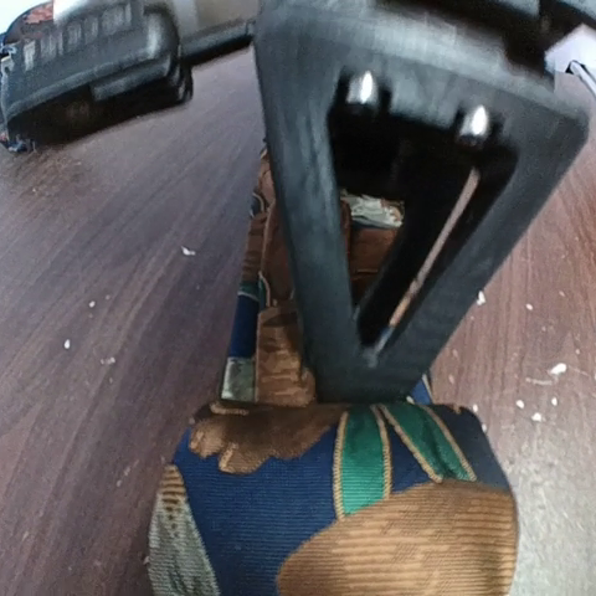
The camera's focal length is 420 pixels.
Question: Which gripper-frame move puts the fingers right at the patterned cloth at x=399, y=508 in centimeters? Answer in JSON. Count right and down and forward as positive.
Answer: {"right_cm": 0.8, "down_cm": -4.3, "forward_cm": -2.8}

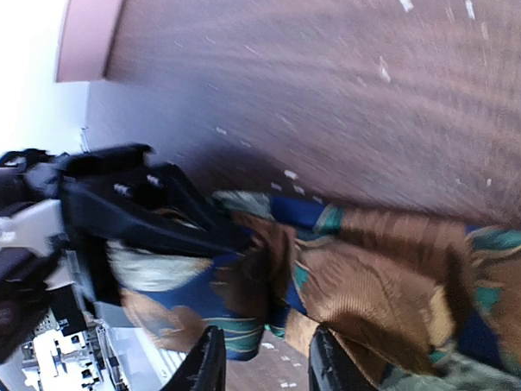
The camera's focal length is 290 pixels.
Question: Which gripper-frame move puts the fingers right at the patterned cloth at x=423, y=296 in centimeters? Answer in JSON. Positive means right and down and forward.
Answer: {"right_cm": 4.4, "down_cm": -3.0, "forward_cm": -1.2}

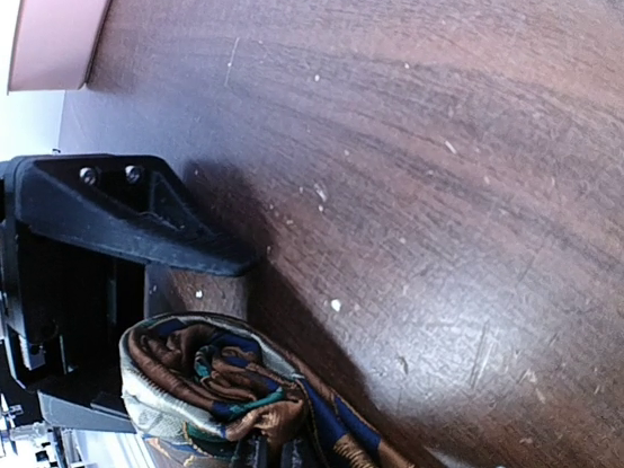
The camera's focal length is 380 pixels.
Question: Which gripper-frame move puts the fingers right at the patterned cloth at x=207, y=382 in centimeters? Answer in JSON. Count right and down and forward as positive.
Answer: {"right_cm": -1.7, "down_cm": -1.7, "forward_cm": 0.7}

